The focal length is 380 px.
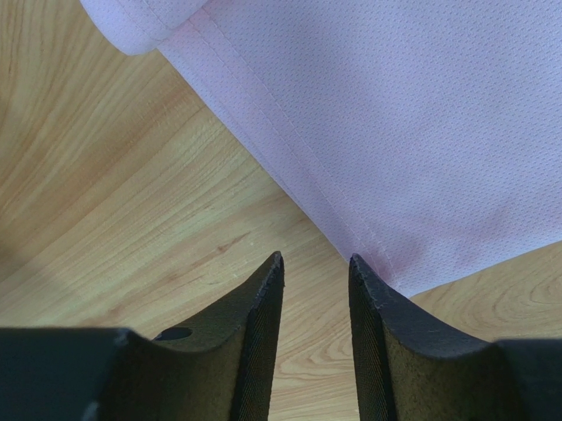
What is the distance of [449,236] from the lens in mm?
139

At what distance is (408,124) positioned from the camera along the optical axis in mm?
122

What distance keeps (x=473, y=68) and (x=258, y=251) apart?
11.0 cm

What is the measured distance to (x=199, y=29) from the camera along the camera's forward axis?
4.83 inches

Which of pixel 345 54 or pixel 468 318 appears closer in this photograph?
pixel 345 54

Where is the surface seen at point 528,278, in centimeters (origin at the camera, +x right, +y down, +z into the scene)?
(9.8, 2.7, 14.1)

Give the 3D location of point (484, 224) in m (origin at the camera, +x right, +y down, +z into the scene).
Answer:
(0.075, 0.005, 0.133)

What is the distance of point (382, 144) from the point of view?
0.128 m

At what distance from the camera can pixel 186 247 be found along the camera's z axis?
181 millimetres

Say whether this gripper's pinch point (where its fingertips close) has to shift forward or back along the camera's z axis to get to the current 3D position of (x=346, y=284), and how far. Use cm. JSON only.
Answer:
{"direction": "forward", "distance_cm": 1.9}

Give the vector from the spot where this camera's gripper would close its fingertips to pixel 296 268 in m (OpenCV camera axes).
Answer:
(-0.006, 0.005, 0.022)

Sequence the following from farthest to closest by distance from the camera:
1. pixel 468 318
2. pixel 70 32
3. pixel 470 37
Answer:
pixel 468 318, pixel 70 32, pixel 470 37

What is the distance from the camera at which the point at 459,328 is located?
0.164 metres

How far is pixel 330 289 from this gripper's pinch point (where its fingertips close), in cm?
3.0

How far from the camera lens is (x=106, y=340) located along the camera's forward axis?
34 millimetres

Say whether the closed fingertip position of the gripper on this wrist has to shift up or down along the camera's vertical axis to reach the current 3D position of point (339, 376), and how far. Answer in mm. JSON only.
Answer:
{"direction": "down", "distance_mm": 71}

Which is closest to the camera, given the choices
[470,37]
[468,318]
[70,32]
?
[470,37]

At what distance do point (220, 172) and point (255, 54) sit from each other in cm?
4.9

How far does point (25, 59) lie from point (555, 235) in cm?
20.4

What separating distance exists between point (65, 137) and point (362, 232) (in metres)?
0.128

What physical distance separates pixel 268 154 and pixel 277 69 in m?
0.031

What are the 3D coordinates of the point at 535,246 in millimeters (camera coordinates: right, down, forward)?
(93, 13, 130)

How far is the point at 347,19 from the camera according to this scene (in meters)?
0.110

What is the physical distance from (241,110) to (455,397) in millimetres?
114

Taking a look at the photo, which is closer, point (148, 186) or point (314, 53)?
point (314, 53)

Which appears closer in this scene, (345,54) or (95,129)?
(345,54)

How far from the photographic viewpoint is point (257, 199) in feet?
0.510
